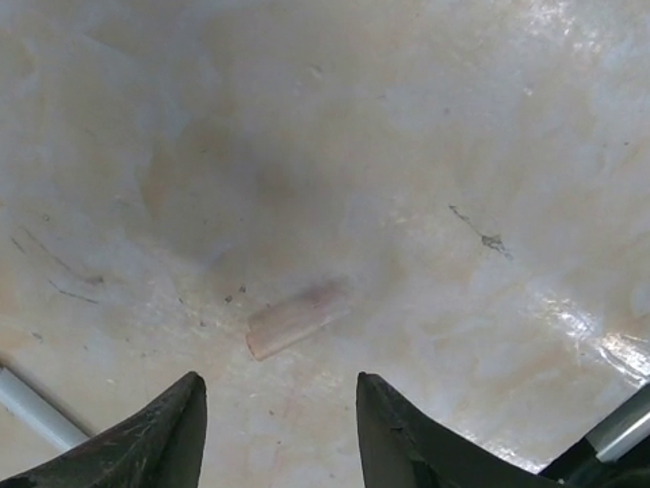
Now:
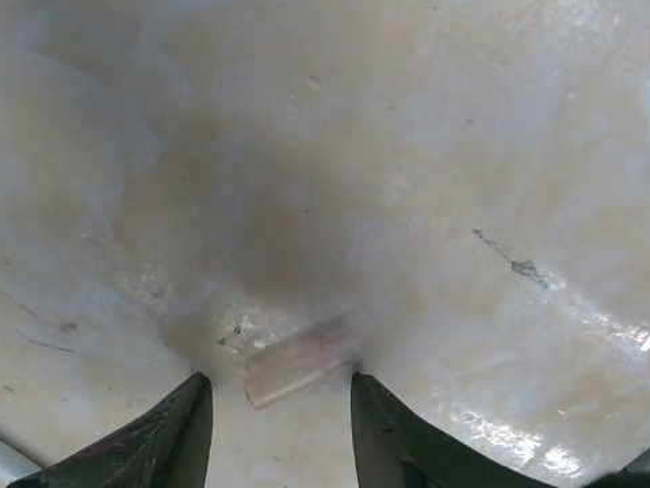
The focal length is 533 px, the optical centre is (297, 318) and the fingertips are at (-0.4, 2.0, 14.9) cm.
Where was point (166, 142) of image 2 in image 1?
[191, 118]
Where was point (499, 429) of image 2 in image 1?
[472, 392]
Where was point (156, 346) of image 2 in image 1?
[171, 300]
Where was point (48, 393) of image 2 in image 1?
[72, 341]
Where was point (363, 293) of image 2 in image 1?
[353, 259]
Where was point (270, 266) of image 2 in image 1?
[274, 231]
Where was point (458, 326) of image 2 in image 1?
[435, 292]
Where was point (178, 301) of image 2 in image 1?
[192, 260]
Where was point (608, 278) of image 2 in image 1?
[565, 254]
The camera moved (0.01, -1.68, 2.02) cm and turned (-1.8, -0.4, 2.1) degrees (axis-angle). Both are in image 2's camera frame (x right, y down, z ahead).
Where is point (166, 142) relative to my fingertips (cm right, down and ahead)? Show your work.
In image 1: (191, 118)
Lens distortion: small
Without the rotation = (191, 118) rotated by (1.8, 0.4, -2.1) degrees = (186, 103)
Parallax in y = 103 - 142 = -39 px
Pixels from centre = 103 - 318 = -215 px
Depth = (focal length * move down - pixels from centre * move ahead) / parallax = (533 * (-1.68) - (-215) * 2.02) / (-39) = (-895.44 - (-434.3)) / (-39) = -461.14 / (-39) = 11.8 cm
Right of the camera = (x - centre x) * depth / focal length = (166 - 297) * 11.8 / 533 = -2.9 cm
Down from the camera = (y - centre y) * depth / focal length = (142 - 318) * 11.8 / 533 = -3.9 cm
From the fingertips = (right, down, depth) - fingertips = (-2.9, -3.9, 11.8) - (-0.4, 2.0, 14.9) = (-2.5, -5.9, -3.1) cm
Between the fingers? no
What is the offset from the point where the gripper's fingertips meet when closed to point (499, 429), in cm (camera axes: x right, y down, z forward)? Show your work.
In image 1: (472, 392)
Lens distortion: small
Without the rotation = (472, 392) rotated by (1.8, 0.4, -2.1) degrees = (478, 369)
Parallax in y = 369 - 429 = -60 px
Pixels from centre = 369 - 318 = 51 px
Depth = (focal length * move down - pixels from centre * move ahead) / parallax = (533 * (-1.68) - 51 * 2.02) / (-60) = (-895.44 - 103.02) / (-60) = -998.46 / (-60) = 16.6 cm
Right of the camera = (x - centre x) * depth / focal length = (499 - 297) * 16.6 / 533 = 6.3 cm
Down from the camera = (y - centre y) * depth / focal length = (429 - 318) * 16.6 / 533 = 3.5 cm
From the fingertips = (right, down, depth) - fingertips = (6.3, 3.5, 16.6) - (-0.4, 2.0, 14.9) = (6.7, 1.5, 1.7) cm
Between the fingers? no
